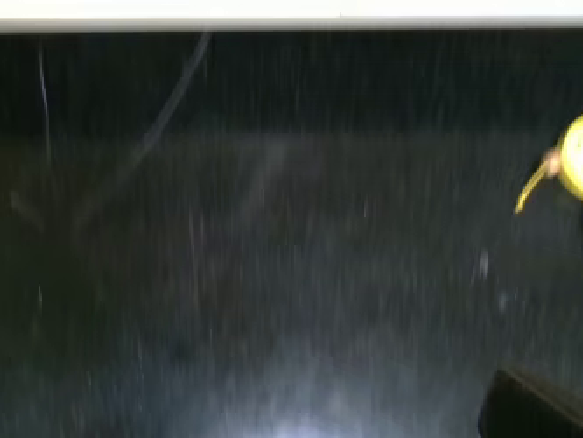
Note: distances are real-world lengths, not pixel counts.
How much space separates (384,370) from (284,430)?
2.52 inches

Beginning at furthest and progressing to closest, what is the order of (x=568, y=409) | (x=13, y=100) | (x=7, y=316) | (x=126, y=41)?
1. (x=126, y=41)
2. (x=13, y=100)
3. (x=7, y=316)
4. (x=568, y=409)

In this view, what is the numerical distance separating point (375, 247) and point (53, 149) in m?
0.19

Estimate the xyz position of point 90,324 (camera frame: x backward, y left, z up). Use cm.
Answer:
(-29.2, 10.8, -5.7)

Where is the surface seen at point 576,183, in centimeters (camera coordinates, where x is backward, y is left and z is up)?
(-36.8, -16.2, 2.1)

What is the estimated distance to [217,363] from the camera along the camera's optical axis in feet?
1.00

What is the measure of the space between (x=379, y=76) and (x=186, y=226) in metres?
0.15

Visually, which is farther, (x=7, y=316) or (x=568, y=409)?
(x=7, y=316)

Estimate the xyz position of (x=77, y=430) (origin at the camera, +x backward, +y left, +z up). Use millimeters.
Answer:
(-277, 110, -110)

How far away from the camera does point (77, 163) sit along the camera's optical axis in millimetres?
308

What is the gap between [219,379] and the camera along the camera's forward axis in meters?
0.30

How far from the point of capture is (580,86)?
39.5 centimetres

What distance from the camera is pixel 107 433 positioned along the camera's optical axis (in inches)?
11.05

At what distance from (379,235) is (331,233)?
28 millimetres

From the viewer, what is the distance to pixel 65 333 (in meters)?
0.29

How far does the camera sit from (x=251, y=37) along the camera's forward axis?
1.145 feet

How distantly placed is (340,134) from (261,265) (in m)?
0.09

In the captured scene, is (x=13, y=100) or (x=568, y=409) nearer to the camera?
(x=568, y=409)

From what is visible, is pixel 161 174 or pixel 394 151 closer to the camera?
pixel 161 174

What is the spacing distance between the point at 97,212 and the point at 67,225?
0.02 meters

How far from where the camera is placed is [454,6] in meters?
0.28

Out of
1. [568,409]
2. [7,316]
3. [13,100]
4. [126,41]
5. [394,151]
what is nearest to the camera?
[568,409]

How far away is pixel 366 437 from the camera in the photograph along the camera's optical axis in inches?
12.33
